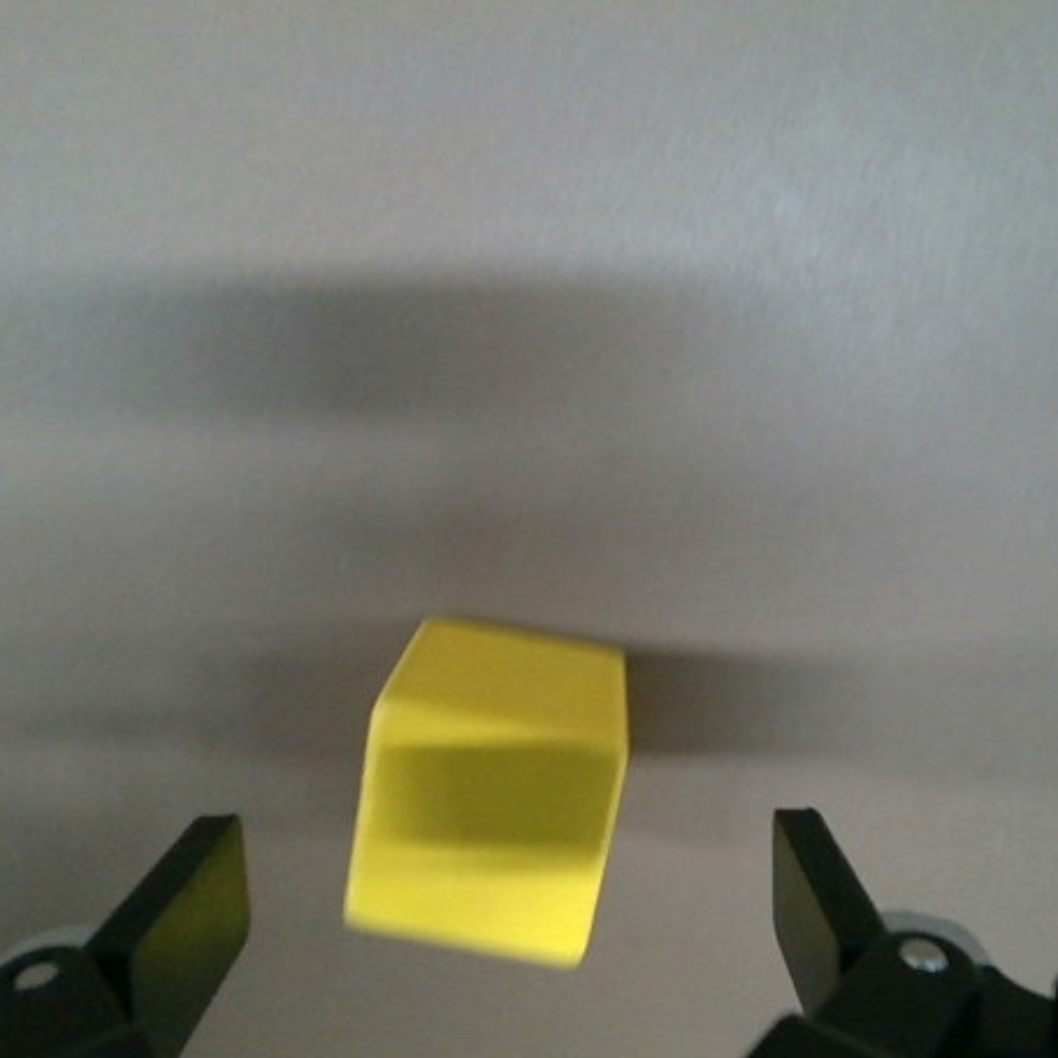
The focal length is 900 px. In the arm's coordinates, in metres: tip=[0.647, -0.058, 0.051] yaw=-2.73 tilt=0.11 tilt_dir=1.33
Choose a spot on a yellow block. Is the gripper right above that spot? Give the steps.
Yellow block: at (495, 766)
Where the gripper would land: (518, 791)
Gap right in the picture ≈ -0.004 m
Gap up in the picture ≈ 0.005 m
Picture right, in the arm's axes = (cos(yaw), sin(yaw)) = (cos(-2.73), sin(-2.73)) = (-0.916, -0.400)
Picture up, in the arm's axes = (-sin(yaw), cos(yaw)) = (0.400, -0.916)
Move = gap right × picture right + gap up × picture up = -0.004 × (-0.916, -0.400) + 0.005 × (0.400, -0.916) = (0.006, -0.003) m
New position = tip + move = (0.647, -0.058) + (0.006, -0.003) = (0.653, -0.061) m
Length of the move = √(0.006² + (-0.003)²) = 0.007 m
Lined up (within 0.02 m)? 0.007 < 0.02, so yes
